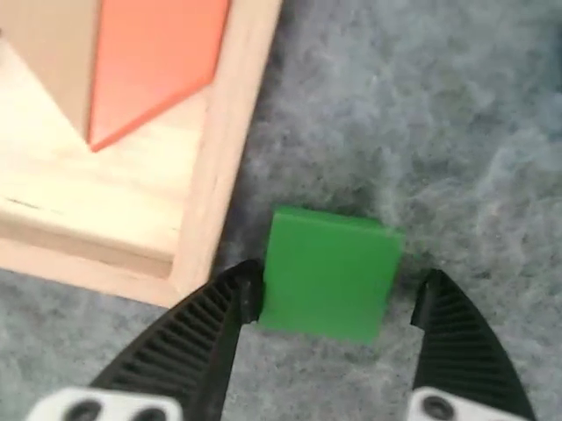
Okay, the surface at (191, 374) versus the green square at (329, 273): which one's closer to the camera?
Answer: the surface at (191, 374)
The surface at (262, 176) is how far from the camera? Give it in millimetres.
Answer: 111 millimetres
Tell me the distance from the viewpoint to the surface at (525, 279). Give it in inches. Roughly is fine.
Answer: 5 inches
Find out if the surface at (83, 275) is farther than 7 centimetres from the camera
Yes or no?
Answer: yes
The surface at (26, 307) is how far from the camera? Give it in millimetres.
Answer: 127 millimetres
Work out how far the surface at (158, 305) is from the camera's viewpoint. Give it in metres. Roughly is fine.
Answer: 0.11 metres
